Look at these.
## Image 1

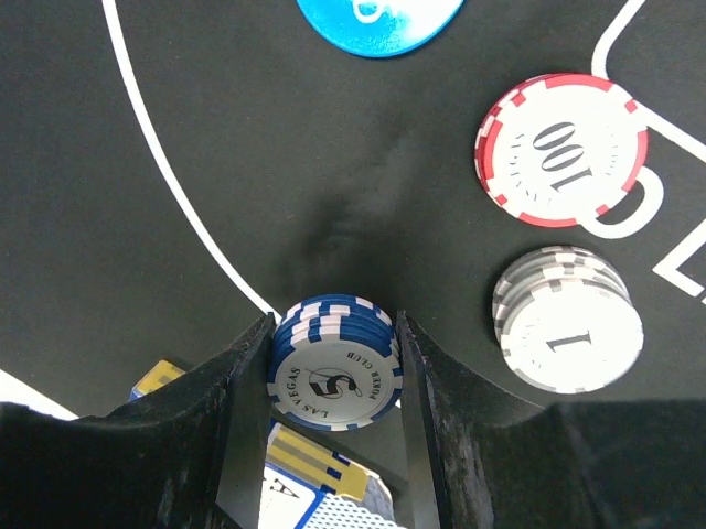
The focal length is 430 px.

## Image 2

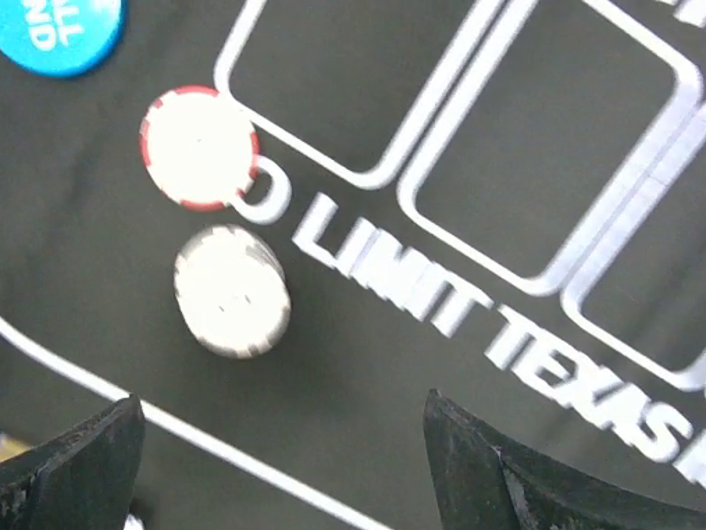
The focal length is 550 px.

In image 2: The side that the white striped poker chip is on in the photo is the left.
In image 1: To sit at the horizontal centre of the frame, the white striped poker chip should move left.
